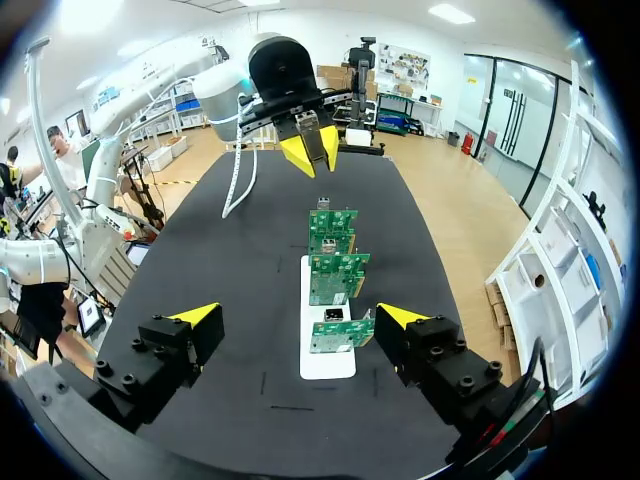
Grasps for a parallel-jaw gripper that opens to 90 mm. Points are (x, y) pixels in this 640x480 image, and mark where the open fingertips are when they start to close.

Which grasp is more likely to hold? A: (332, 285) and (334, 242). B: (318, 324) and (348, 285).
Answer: A

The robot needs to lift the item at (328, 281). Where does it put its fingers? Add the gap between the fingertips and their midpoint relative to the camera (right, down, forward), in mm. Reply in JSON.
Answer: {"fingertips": [[306, 264], [370, 264]], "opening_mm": 77, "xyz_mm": [38, 36, 244]}

